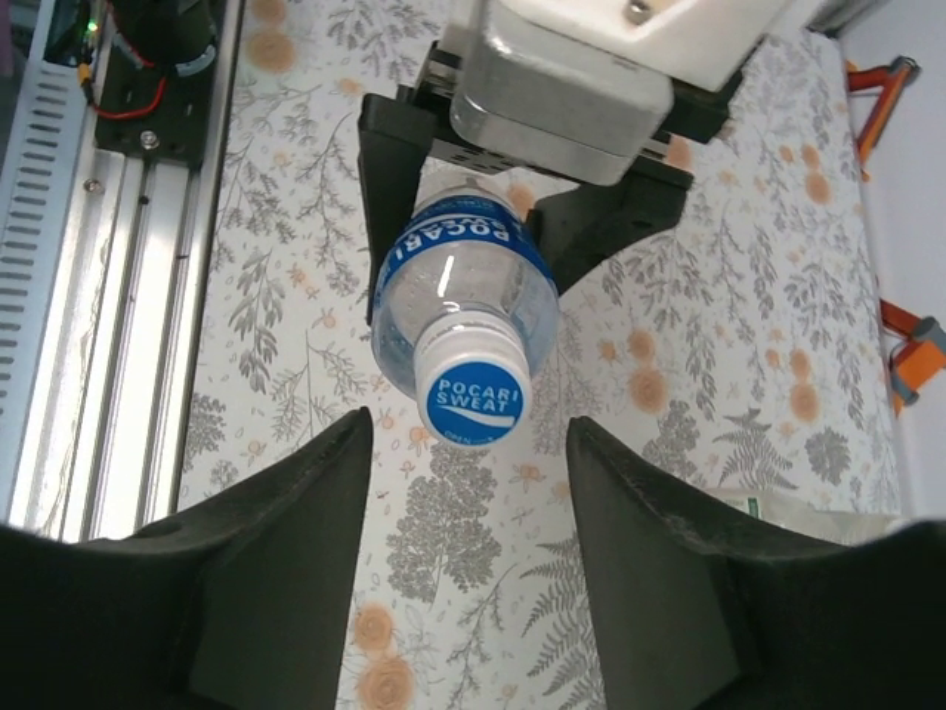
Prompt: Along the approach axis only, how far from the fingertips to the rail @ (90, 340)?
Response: 17.4 centimeters.

